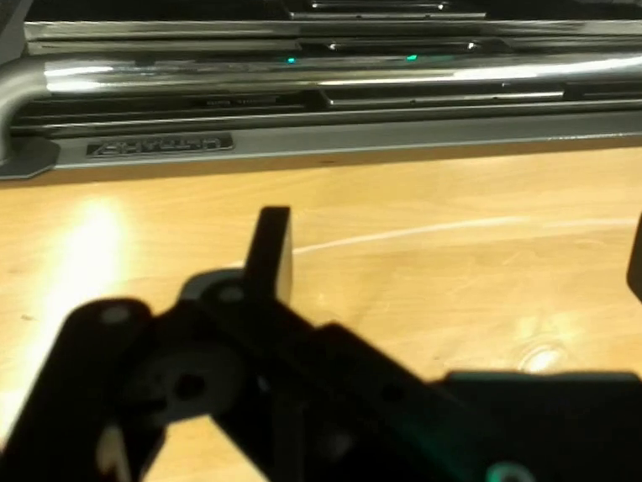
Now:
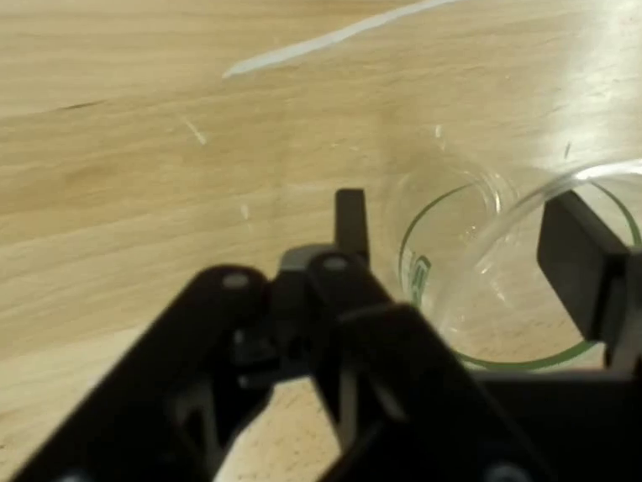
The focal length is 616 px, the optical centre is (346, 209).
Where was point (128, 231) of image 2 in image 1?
hidden
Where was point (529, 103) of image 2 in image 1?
[371, 287]
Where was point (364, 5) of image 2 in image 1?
[292, 244]
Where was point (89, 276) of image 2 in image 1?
hidden
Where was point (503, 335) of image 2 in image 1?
hidden
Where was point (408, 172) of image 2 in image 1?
[301, 314]
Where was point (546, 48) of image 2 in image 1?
[384, 265]
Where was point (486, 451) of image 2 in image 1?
on the gripper
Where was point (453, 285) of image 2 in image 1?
hidden
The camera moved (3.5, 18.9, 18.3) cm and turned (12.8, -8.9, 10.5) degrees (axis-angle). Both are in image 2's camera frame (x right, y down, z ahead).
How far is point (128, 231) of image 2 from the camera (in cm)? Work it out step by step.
Same point in image 1: hidden, so can't triangulate
Depth ~ 22.6 cm
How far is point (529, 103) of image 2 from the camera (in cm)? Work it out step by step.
Same point in image 1: (371, 287)
Lens distortion: small
Without the rotation = (371, 287) rotated by (-12.8, 8.9, -10.5) degrees = (501, 420)
Disparity in y = 420 - 103 = 317 px
Pixels from centre = 420 - 209 = 211 px
Depth = (focal length * move down - pixels from centre * move ahead) / disparity = (616 * 18.9 - 211 * 18.3) / 317 = (11642.4 - 3861.3) / 317 = 7781.1 / 317 = 24.5 cm
